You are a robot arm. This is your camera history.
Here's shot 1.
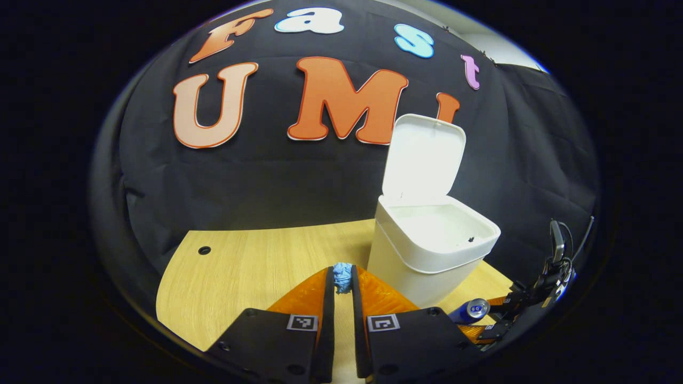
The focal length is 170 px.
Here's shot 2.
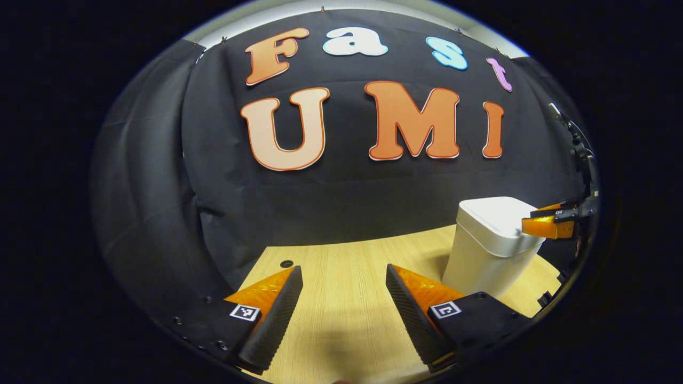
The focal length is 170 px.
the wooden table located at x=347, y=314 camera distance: 35.8 centimeters
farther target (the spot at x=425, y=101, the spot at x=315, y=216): The spot at x=315, y=216
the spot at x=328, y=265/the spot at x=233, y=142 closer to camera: The spot at x=233, y=142
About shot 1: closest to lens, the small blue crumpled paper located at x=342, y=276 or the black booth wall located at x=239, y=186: The small blue crumpled paper
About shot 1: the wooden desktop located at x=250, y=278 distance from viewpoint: 39.6 centimeters
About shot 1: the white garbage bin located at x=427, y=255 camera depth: 18.7 centimeters
